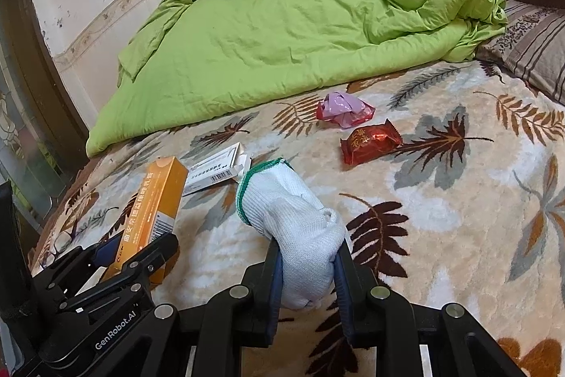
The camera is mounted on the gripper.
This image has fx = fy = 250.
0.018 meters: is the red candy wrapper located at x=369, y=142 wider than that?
yes
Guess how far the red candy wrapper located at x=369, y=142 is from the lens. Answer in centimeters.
27 centimeters
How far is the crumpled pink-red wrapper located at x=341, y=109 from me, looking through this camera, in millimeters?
313 millimeters
